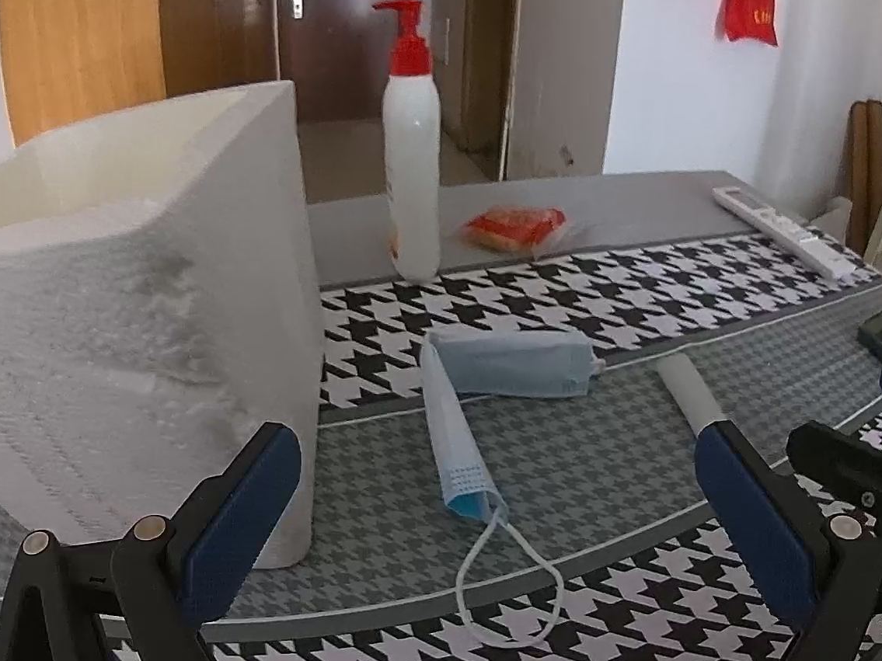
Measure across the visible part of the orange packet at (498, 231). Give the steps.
True size ≈ 7.9 cm
Edges: (461, 231), (556, 231)
Size in the image = 556 − 461 = 95 px
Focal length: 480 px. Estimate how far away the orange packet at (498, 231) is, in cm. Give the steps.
Depth = focal length × true size / size in the image = 480 × 7.9 / 95 = 39.9 cm
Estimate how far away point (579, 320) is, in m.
0.324
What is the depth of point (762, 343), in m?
0.308
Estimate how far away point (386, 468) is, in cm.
21.8
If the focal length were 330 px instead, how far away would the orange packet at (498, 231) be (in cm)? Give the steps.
Depth = focal length × true size / size in the image = 330 × 7.9 / 95 = 27.4 cm
